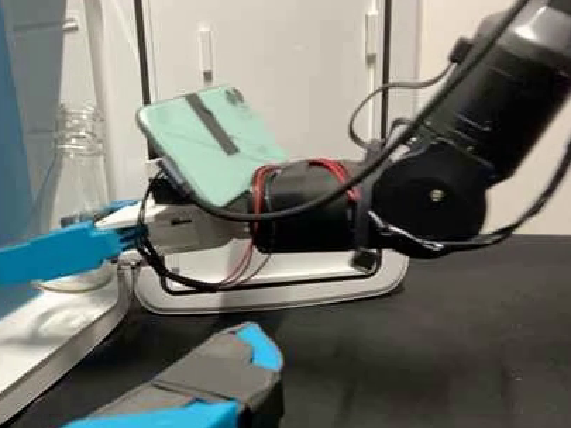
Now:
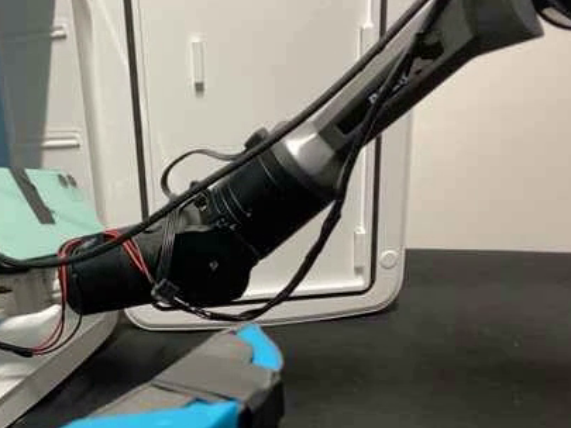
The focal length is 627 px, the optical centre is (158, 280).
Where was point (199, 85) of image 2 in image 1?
[207, 73]
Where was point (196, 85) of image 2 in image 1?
[205, 73]
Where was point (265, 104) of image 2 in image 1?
[273, 92]
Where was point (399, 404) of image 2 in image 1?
[403, 383]
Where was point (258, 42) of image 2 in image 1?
[265, 31]
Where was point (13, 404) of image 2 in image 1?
[34, 382]
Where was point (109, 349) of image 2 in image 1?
[124, 331]
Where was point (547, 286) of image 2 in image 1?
[551, 269]
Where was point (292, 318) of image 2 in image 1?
[300, 302]
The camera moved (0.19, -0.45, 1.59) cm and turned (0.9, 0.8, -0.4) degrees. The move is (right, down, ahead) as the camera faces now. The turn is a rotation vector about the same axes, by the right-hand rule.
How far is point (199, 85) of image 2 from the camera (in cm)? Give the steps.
In image 1: (207, 73)
Lens distortion: small
Without the rotation = (207, 73) rotated by (-0.9, -0.8, 0.4) degrees = (199, 84)
Parallax in y = 84 − 85 = -1 px, too small to triangulate
Depth ≈ 53.5 cm
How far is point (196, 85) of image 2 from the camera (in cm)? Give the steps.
In image 1: (205, 73)
Lens distortion: small
Without the rotation = (205, 73) rotated by (-0.9, -0.8, 0.4) degrees = (197, 84)
Parallax in x = 197 − 196 = 1 px, too small to triangulate
Depth ≈ 53.5 cm
